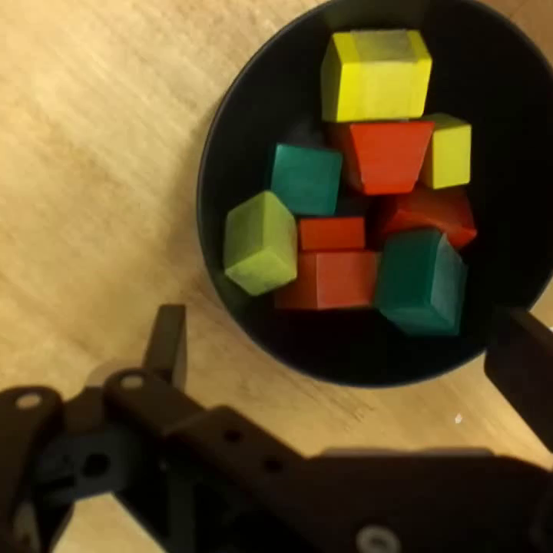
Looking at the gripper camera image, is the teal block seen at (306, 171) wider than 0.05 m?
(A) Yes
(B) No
(B)
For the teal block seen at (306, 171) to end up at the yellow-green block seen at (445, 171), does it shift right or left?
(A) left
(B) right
(B)
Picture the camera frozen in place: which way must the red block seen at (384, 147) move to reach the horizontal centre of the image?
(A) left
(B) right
(A)
